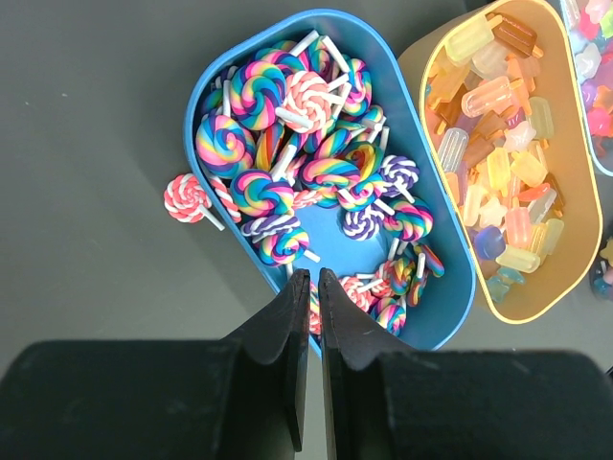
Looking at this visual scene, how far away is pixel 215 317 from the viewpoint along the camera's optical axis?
0.211 metres

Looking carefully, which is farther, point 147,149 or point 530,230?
point 530,230

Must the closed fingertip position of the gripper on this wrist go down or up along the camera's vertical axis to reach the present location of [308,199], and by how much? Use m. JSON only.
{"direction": "up", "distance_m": 0.035}

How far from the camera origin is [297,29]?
158mm

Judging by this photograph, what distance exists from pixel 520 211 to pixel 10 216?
292 millimetres

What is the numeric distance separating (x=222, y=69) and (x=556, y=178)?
9.03 inches

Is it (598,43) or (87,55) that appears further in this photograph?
(598,43)

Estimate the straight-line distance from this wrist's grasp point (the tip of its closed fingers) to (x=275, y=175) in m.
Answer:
0.044

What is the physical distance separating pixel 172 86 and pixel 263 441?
16.5 cm

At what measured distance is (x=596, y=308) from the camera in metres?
0.345

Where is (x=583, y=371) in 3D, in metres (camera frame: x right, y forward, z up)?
(0.024, 0.032, -0.012)

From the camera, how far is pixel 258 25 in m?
0.182

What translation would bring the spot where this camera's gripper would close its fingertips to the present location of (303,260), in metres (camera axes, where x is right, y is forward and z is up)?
(-0.006, 0.065, 0.002)

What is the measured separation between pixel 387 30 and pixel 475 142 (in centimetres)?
8.2

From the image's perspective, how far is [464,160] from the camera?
225 mm

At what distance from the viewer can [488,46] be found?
0.202 metres

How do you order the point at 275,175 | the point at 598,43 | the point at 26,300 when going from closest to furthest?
1. the point at 275,175
2. the point at 26,300
3. the point at 598,43

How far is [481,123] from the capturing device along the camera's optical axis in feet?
0.718

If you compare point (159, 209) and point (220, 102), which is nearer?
point (220, 102)

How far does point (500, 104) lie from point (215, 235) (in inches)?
7.03

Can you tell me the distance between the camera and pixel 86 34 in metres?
0.159

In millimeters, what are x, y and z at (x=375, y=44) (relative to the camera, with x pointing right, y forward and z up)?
(28, 163, 81)

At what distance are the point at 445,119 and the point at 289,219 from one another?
11.2cm

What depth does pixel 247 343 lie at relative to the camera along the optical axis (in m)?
0.078

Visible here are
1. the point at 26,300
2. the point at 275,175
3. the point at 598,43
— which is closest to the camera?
the point at 275,175

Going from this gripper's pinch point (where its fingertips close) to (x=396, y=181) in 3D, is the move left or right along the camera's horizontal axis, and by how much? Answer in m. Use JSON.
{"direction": "right", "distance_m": 0.045}

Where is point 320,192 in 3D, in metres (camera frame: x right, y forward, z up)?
(0.004, 0.189, 0.019)
